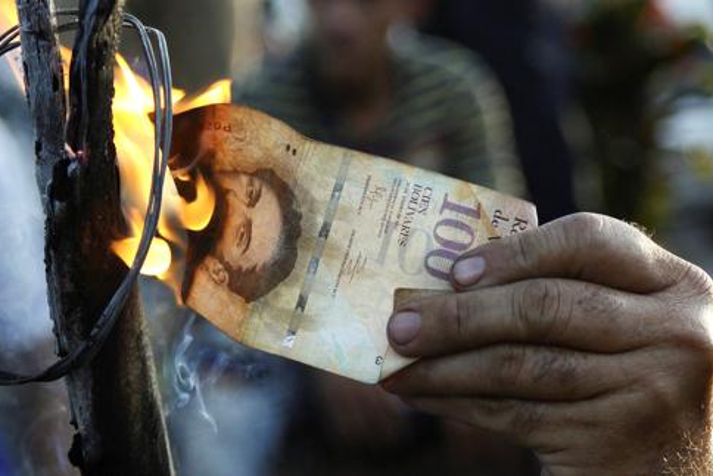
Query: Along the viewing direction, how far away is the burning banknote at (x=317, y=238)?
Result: 65.1 centimeters or so.
